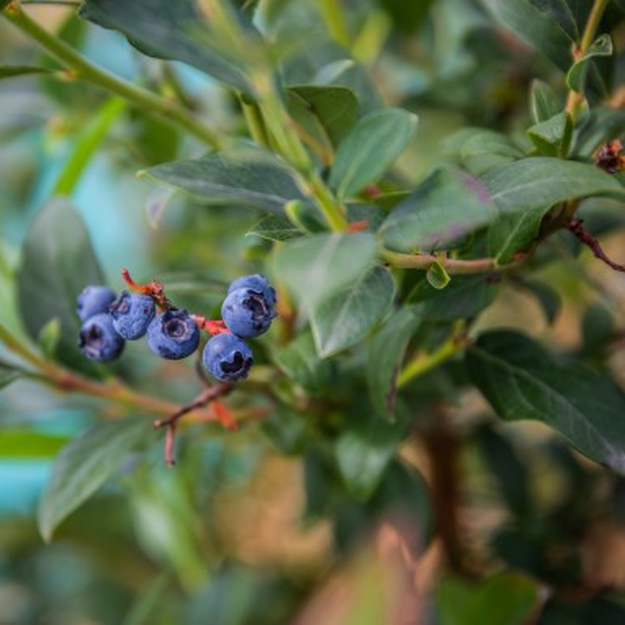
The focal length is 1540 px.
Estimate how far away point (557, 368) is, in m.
0.44
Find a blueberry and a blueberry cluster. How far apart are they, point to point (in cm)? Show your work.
Blueberry: at (247, 311), depth: about 38.5 cm
Blueberry cluster: at (177, 326), depth: about 39.4 cm
Difference across the image: about 1.8 cm
Depth difference = 39.4 - 38.5 = 0.9 cm
Distance = sqrt(difference across the image^2 + depth difference^2) = sqrt(1.8^2 + 0.9^2) = 2.0 cm
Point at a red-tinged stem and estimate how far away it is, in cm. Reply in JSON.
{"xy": [149, 290], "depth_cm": 39.3}
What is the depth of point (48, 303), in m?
0.52
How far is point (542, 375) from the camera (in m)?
0.45
